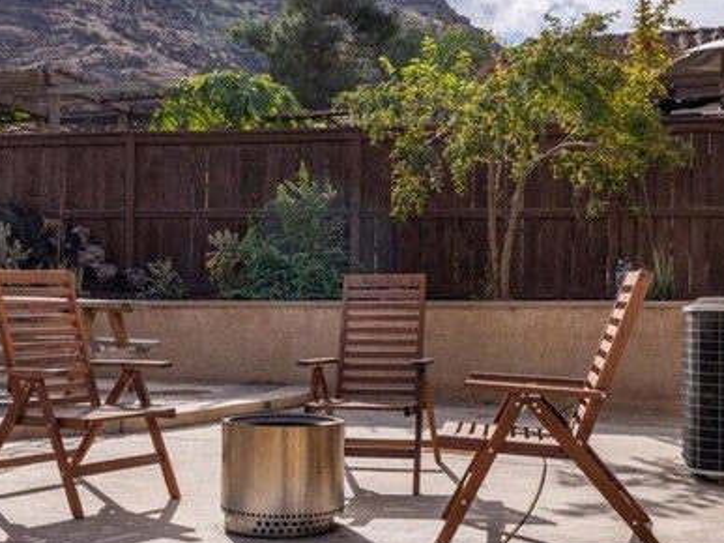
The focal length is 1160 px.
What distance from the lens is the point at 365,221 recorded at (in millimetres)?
10844

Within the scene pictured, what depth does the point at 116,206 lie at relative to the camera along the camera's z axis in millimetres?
11488

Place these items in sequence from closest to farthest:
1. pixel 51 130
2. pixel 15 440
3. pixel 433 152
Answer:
pixel 15 440 → pixel 433 152 → pixel 51 130

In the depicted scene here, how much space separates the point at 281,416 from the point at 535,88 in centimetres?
493

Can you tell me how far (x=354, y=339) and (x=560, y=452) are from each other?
2.48 meters

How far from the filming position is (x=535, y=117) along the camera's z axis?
905 cm

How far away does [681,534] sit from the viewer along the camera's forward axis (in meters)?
4.43

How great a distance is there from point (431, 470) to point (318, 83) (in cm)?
2146

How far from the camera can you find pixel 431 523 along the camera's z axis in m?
4.56

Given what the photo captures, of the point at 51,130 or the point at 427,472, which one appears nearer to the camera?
the point at 427,472

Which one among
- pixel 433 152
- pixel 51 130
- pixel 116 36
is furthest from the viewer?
pixel 116 36

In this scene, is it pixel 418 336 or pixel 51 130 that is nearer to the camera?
pixel 418 336

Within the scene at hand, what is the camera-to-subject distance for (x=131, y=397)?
8.17 metres

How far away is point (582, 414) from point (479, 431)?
16.7 inches

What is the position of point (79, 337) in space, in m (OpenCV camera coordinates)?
(-1.37, 0.32, 5.55)

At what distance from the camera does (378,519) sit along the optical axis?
463 centimetres

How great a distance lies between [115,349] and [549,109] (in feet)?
12.3

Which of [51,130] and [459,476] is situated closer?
[459,476]

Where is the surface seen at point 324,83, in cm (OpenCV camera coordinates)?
(-86, -432, 2665)

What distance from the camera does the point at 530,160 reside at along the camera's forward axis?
9.68m

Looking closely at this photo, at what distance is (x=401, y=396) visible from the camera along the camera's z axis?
6.41 meters

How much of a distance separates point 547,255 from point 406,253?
50.9 inches

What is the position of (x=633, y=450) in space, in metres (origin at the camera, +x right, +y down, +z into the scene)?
(1.60, 1.05, 6.84)
